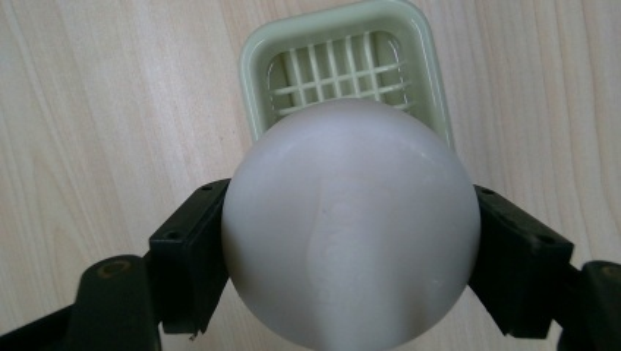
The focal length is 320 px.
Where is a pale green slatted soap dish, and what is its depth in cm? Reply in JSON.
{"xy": [352, 50], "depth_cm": 14.6}
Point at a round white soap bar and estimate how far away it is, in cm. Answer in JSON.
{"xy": [352, 225], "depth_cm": 6.9}
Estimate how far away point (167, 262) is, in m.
0.07
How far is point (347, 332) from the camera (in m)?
0.07
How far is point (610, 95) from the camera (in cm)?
16.7
